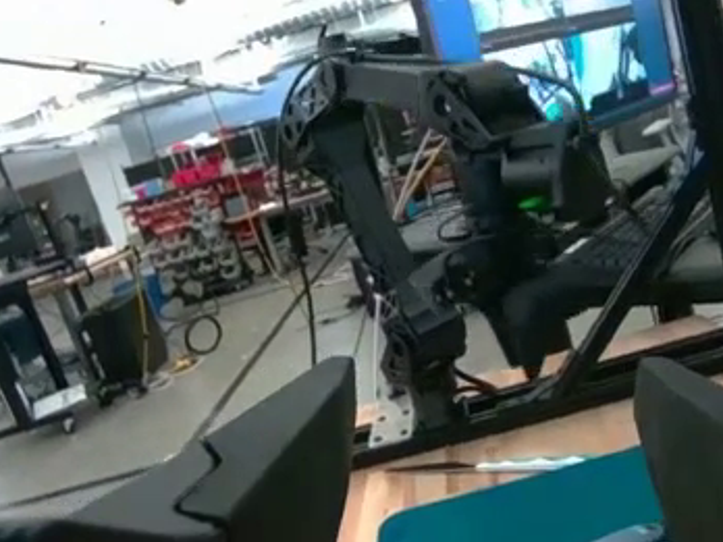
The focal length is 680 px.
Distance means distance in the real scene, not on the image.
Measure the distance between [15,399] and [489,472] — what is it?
416.3cm

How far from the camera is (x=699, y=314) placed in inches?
32.54

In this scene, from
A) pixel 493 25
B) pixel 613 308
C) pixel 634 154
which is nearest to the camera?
pixel 613 308

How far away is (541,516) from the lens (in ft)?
1.649

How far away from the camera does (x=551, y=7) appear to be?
3.698ft

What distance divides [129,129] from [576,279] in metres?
5.121

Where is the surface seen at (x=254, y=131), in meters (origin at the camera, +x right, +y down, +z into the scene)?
(-0.829, -1.101, 5.435)

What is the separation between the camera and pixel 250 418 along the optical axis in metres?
0.081

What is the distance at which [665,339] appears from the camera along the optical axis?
2.567ft

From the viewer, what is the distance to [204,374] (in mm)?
4383

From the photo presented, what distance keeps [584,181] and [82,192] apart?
5460 millimetres

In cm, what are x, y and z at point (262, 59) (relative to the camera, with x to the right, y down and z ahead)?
(-74.5, -163.1, 527.4)

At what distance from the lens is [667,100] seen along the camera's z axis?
1337mm

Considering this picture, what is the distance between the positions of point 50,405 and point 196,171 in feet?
6.983

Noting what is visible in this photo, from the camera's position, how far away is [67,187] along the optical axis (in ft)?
17.688

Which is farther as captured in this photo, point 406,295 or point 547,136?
point 406,295

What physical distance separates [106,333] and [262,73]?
2.258 meters

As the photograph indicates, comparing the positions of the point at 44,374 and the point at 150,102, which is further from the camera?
the point at 150,102

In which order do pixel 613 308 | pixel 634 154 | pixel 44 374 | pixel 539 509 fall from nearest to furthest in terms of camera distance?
pixel 539 509 → pixel 613 308 → pixel 634 154 → pixel 44 374

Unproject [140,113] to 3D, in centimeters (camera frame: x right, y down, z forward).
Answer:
(-169.9, -122.7, 542.0)

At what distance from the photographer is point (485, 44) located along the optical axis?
104.0 centimetres

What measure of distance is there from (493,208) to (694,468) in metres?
0.507
